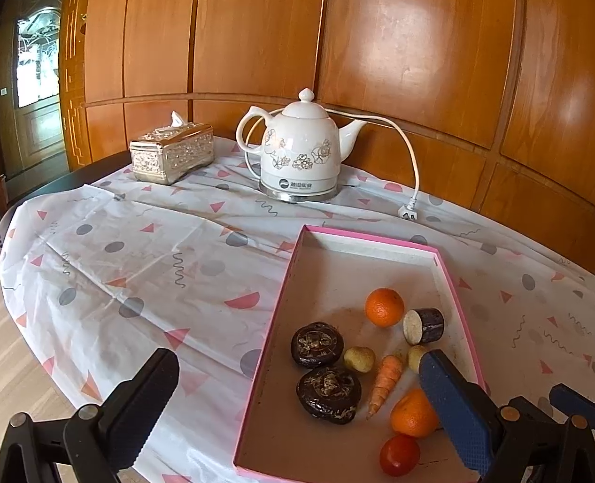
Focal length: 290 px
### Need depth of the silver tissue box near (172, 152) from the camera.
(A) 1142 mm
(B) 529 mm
B

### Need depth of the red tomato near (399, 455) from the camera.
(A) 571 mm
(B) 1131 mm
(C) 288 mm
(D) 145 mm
D

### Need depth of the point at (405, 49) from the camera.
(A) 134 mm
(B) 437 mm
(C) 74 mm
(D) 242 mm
B

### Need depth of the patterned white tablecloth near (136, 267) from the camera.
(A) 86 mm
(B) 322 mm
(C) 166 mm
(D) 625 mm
B

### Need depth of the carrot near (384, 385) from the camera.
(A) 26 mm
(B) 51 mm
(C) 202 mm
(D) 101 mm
C

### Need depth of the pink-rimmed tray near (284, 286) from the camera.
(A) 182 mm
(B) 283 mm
B

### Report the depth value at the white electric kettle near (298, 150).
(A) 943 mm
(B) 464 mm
B

